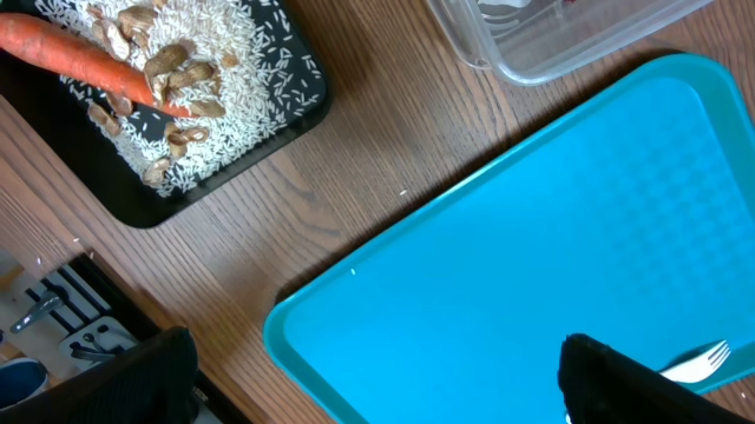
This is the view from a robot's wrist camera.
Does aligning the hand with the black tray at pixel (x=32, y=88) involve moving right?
No
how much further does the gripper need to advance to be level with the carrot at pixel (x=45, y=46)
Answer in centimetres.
19.8 centimetres
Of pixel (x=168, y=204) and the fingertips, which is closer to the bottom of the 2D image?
The fingertips
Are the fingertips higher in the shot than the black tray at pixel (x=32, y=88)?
No
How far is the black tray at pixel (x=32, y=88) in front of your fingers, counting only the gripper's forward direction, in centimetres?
21.3 centimetres
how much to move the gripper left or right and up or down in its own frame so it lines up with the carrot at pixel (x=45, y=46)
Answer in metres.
0.216 metres left and 0.061 metres up
